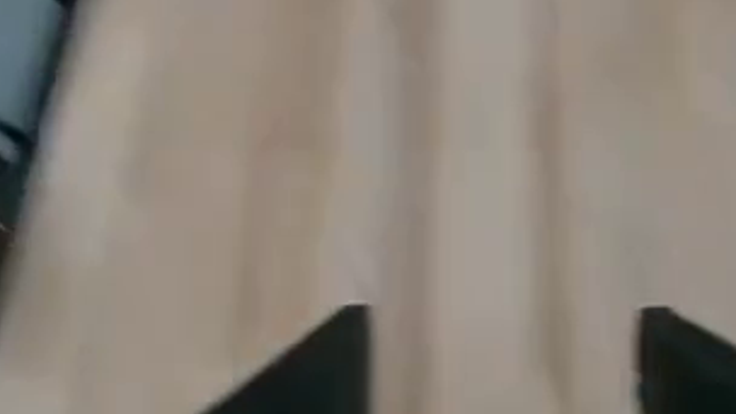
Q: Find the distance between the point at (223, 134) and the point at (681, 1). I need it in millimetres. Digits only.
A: 200
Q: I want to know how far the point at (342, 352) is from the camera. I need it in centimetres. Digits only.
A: 8.7
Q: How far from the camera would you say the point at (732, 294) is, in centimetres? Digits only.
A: 24.9
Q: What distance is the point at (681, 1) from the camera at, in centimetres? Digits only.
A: 30.9
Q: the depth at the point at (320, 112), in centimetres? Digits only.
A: 33.5
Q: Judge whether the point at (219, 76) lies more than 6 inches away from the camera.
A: Yes
